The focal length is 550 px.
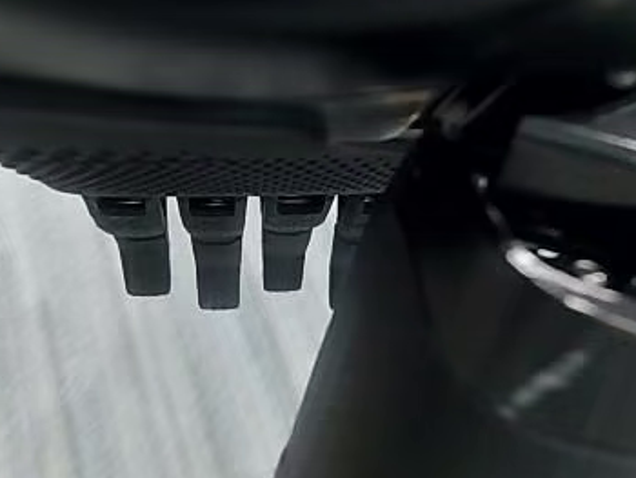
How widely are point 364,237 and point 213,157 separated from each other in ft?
0.080

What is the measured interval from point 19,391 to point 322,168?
493 millimetres

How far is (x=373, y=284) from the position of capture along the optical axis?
0.217 feet

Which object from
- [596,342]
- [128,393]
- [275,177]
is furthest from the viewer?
[128,393]

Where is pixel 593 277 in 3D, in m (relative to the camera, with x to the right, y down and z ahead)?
(0.027, 0.004, 0.058)

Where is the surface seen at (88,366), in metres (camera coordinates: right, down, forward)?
(-0.214, 0.119, 0.492)

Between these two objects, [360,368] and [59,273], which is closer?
[360,368]

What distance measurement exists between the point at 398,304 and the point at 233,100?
29mm

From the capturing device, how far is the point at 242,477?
497 millimetres

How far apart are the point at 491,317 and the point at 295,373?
508 mm

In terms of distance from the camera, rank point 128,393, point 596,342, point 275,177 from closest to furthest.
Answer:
point 596,342
point 275,177
point 128,393

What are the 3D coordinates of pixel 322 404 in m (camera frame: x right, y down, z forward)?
(0.000, 0.022, 0.072)

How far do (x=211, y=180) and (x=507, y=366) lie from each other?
51 mm

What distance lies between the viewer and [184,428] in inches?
19.61

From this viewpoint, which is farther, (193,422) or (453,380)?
(193,422)

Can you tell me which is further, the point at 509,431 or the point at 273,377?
the point at 273,377

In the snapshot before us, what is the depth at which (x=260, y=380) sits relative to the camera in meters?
0.535

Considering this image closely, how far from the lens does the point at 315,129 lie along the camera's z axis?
6.5 centimetres

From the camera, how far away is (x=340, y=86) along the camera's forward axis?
5.9 cm

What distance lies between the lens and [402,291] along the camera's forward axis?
63mm

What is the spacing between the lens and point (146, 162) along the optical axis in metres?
0.079

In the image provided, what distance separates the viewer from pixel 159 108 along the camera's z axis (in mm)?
63
